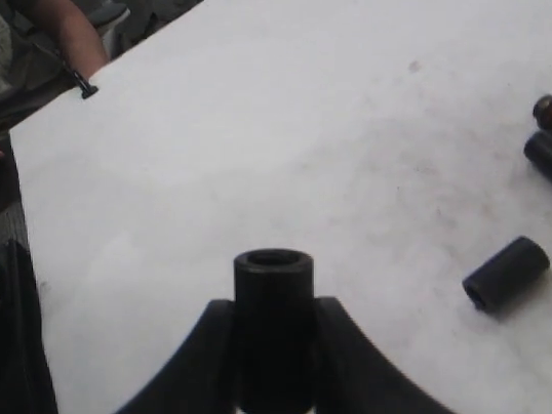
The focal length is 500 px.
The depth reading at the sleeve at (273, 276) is 4.2 inches.
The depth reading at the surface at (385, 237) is 11.0 inches.
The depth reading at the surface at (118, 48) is 72.1 inches.
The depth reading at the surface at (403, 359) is 9.0 inches.
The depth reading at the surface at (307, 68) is 17.4 inches.
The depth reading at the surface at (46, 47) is 42.3 inches.
